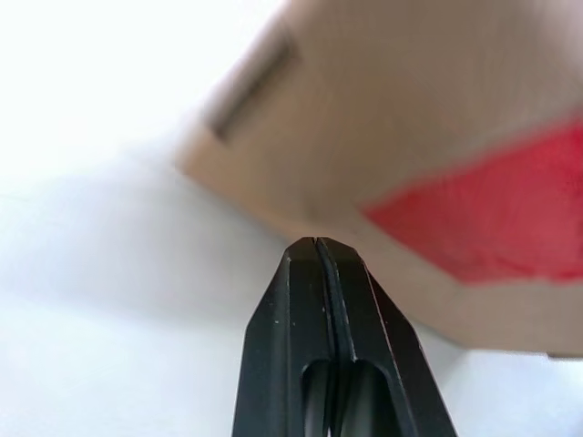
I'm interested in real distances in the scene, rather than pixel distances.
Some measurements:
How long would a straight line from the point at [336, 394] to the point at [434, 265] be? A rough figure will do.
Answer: approximately 63 millimeters
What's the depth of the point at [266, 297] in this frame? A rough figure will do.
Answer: approximately 69 millimeters
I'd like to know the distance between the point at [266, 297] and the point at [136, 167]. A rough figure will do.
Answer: approximately 59 millimeters
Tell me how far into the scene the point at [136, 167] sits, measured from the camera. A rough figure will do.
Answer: approximately 102 millimeters
